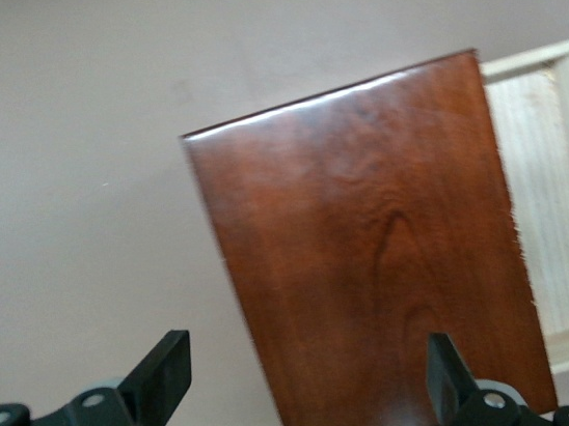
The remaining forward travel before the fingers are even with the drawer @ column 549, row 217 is 28.0 cm.
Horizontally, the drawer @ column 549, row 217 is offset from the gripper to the right.
